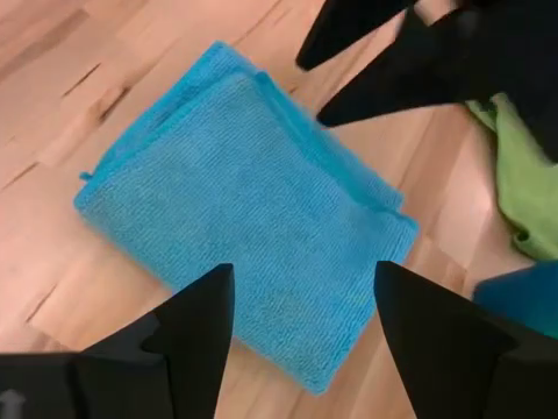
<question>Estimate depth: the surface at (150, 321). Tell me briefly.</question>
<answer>Close to 2.7 inches.</answer>
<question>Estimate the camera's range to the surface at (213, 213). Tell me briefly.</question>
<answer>Roughly 7.8 inches.</answer>
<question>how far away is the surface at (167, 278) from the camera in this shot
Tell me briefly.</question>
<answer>7.2 inches, roughly.</answer>
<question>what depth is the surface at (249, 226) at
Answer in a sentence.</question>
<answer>The surface at (249, 226) sits about 8.0 inches away.</answer>
